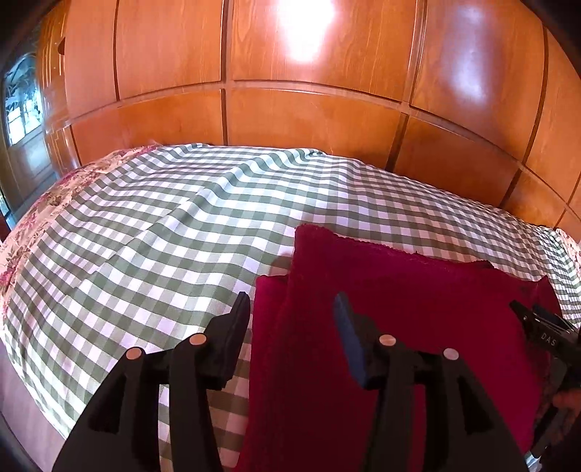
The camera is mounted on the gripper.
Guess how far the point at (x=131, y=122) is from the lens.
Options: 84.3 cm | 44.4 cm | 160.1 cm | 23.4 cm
44.4 cm
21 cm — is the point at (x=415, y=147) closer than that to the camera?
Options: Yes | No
No
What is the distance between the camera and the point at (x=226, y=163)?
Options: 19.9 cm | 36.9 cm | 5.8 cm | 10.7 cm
36.9 cm
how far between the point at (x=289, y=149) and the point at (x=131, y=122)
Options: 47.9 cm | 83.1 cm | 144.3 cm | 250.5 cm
47.9 cm
